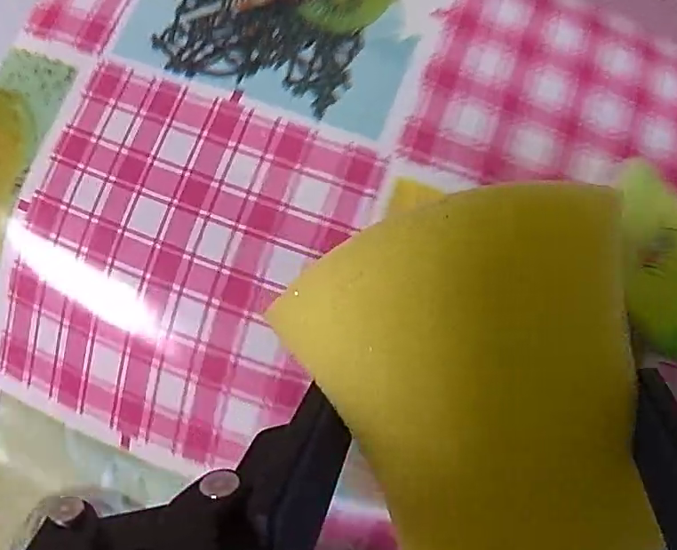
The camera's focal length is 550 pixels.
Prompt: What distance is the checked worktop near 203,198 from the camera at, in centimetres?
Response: Around 17 centimetres.

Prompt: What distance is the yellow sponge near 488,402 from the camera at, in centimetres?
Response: Around 9 centimetres.

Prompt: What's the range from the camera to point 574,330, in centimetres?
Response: Around 9 centimetres.

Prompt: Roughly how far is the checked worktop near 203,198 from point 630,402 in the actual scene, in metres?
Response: Around 0.13 metres.

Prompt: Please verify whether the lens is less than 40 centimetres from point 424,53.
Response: Yes.

